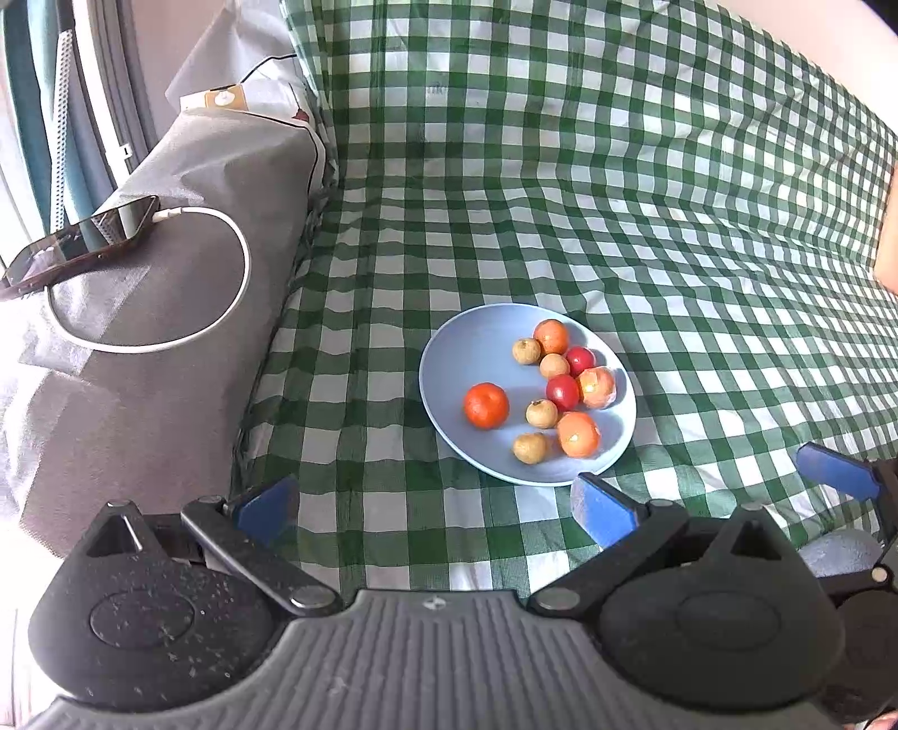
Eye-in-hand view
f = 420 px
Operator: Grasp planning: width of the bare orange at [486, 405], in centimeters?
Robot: Approximately 3.7cm.
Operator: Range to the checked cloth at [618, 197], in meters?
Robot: Approximately 0.592m.
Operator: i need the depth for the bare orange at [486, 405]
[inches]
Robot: Approximately 12.6in.
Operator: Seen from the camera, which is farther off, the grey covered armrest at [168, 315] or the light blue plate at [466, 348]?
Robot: The light blue plate.
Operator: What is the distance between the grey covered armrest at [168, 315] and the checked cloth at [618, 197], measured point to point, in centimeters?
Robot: Approximately 64.5cm.
